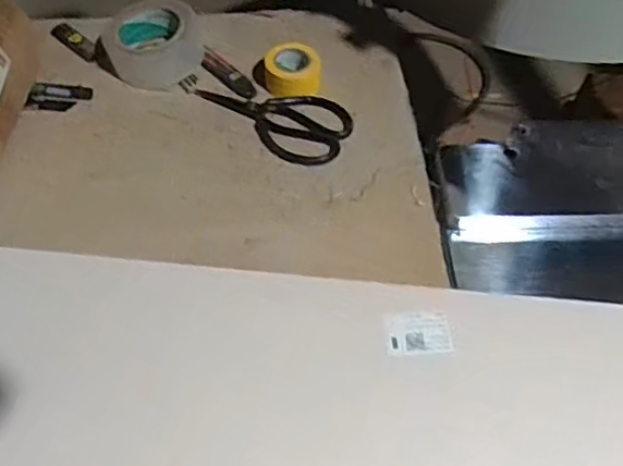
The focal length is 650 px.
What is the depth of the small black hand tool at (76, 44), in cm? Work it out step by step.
Edge pixels: (51, 29), (95, 60)
Actual size across the view ~ 6.8 cm
Apparent size = sqrt((95 - 51)**2 + (60 - 29)**2) = 54 px
Depth = focal length * actual size / apparent size = 650 * 6.8 / 54 = 81.9 cm
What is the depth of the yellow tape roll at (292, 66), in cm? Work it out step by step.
Edge pixels: (264, 69), (321, 69)
Actual size across the view ~ 6.9 cm
Apparent size = 321 - 264 = 57 px
Depth = focal length * actual size / apparent size = 650 * 6.9 / 57 = 78.7 cm
